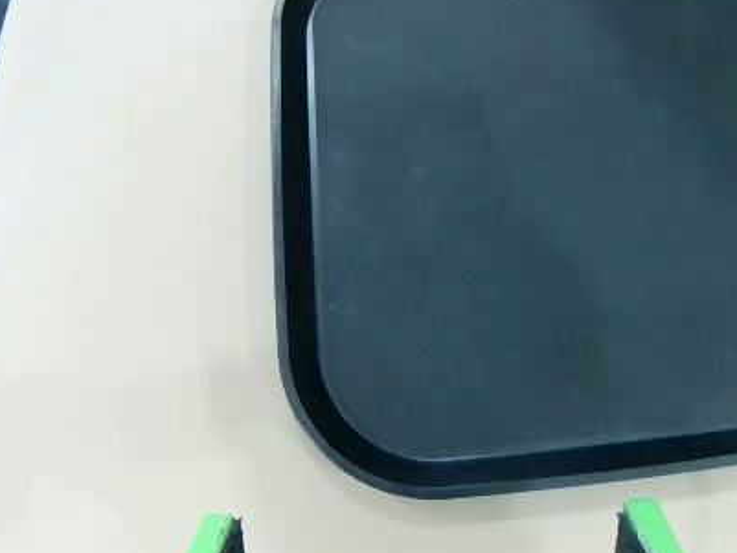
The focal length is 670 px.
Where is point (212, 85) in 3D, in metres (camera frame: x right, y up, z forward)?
(-0.074, 0.090, 0.299)

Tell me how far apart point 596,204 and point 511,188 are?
0.120ft

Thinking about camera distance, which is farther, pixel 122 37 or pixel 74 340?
pixel 122 37

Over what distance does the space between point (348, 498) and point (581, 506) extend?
93 mm

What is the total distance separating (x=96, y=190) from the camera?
29.1 centimetres

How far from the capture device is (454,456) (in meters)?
0.247

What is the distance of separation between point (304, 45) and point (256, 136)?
48 millimetres

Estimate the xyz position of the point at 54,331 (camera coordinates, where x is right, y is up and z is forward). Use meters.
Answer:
(-0.142, -0.022, 0.277)

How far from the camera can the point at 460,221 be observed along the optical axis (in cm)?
26.9

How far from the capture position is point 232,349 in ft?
0.881

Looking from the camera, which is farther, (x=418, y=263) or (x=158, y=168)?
(x=158, y=168)

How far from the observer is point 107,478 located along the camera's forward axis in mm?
260

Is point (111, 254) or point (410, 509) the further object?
point (111, 254)

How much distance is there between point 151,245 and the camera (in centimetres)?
28.3

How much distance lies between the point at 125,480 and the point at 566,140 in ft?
0.777

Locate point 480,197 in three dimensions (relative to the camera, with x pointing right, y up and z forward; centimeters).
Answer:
(4.6, 3.3, 27.1)

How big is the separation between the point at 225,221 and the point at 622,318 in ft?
0.561

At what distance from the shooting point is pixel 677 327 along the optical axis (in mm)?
253

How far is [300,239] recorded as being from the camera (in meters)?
0.268

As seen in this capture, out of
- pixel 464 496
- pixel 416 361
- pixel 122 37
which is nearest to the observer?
pixel 464 496

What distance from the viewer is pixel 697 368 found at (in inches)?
9.76

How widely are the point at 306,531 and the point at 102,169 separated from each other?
0.611 feet

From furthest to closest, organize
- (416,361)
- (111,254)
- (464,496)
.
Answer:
(111,254) > (416,361) > (464,496)
